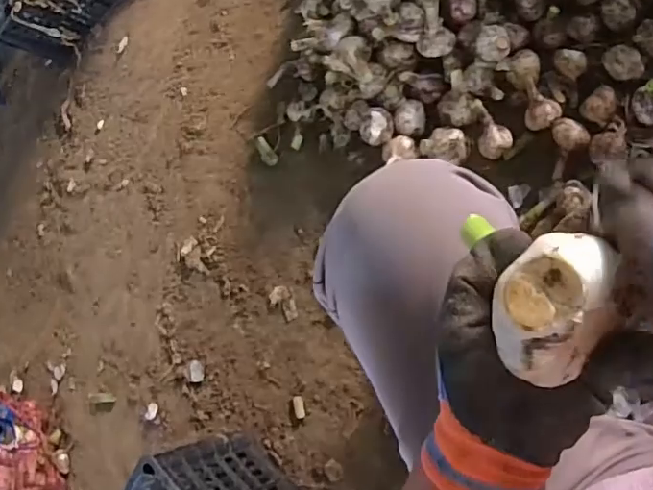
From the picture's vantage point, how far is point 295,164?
903mm

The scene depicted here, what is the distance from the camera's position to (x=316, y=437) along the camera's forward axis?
0.850 metres

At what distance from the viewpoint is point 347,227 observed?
364 mm

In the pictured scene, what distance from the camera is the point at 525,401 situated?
24.4cm

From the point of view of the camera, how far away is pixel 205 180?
0.991 m

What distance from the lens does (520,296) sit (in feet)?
0.687

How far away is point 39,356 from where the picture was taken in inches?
49.96

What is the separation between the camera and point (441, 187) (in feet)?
1.123

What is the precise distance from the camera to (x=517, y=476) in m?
0.249
